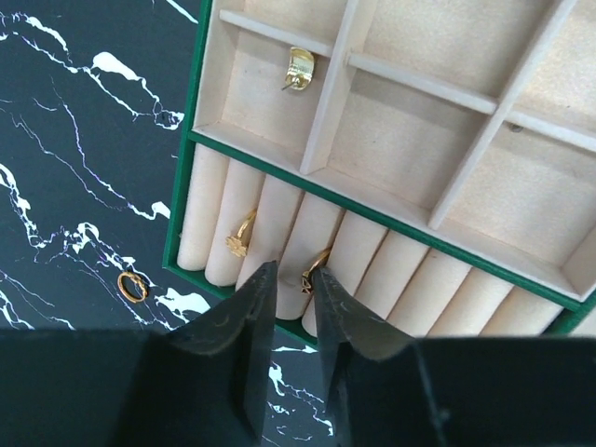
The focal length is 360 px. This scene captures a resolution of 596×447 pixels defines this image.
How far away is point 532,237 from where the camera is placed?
0.12 meters

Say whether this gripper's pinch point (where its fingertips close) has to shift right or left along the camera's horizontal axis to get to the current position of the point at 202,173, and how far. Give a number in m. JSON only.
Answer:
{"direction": "left", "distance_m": 0.037}

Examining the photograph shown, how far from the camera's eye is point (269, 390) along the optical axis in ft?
0.69

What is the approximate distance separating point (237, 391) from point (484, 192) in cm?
9.8

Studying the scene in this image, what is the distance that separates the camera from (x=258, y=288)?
0.373 feet

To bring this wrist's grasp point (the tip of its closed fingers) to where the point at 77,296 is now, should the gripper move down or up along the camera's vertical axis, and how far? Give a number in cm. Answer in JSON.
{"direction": "down", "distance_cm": 2.9}

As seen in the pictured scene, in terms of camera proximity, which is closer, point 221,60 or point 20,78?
point 221,60

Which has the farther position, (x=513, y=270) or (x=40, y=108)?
(x=40, y=108)

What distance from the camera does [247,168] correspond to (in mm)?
141

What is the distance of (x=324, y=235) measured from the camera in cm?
13.8

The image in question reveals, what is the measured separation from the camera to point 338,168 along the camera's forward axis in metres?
0.14

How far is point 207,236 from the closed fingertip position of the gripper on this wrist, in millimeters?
44

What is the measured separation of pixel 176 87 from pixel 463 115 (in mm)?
117

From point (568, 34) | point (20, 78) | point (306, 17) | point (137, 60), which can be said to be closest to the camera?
point (568, 34)

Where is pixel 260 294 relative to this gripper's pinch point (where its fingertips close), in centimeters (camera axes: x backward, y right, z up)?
(4.1, -1.0, -0.1)

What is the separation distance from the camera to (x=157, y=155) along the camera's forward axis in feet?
0.58

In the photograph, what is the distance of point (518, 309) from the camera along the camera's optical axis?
12.0 cm

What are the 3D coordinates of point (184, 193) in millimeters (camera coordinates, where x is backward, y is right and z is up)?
(-155, -49, 14)

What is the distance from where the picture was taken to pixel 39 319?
27.8 centimetres

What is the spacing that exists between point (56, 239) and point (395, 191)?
0.22 metres

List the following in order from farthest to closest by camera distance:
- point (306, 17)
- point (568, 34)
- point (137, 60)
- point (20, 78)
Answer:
1. point (20, 78)
2. point (137, 60)
3. point (306, 17)
4. point (568, 34)

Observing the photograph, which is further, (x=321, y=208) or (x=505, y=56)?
(x=321, y=208)

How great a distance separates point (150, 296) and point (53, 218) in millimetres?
80

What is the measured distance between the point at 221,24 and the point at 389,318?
12.4 centimetres

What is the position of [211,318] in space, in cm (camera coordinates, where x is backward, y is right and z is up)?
(-8.8, -2.1, -2.2)

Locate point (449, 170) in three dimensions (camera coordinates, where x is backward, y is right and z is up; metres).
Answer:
(-0.122, 0.051, 0.019)

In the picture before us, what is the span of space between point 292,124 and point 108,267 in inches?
6.21
